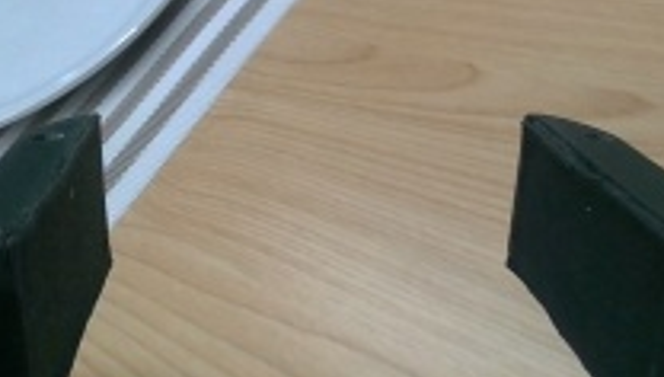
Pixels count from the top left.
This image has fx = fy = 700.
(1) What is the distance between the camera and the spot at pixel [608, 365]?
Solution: around 9 centimetres
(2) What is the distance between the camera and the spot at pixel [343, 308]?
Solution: around 20 centimetres
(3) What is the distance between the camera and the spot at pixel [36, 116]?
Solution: around 31 centimetres
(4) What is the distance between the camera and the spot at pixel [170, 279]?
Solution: around 22 centimetres
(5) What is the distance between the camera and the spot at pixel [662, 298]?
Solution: around 7 centimetres
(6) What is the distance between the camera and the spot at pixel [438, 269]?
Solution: around 19 centimetres
